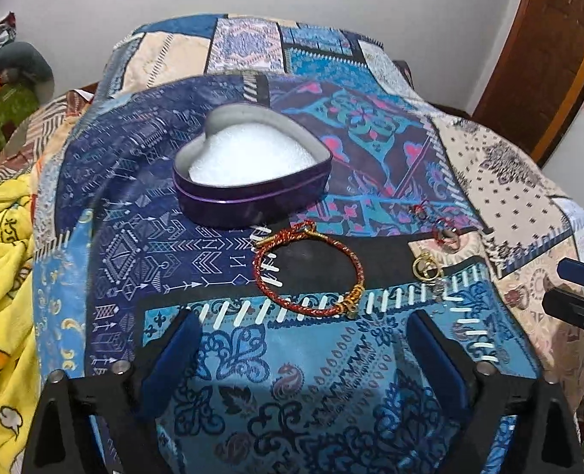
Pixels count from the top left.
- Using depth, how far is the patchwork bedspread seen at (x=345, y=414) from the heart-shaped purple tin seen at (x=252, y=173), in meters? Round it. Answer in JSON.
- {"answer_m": 0.14}
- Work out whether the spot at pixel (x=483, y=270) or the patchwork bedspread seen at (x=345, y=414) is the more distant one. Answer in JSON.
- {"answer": "spot at pixel (x=483, y=270)"}
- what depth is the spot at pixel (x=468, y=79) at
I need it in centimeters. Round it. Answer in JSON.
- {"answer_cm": 144}
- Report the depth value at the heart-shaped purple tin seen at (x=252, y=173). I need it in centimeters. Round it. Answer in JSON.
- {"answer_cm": 16}
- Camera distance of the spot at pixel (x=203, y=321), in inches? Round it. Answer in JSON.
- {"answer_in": 5}
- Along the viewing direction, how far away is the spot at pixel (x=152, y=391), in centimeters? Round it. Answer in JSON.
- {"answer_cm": 6}
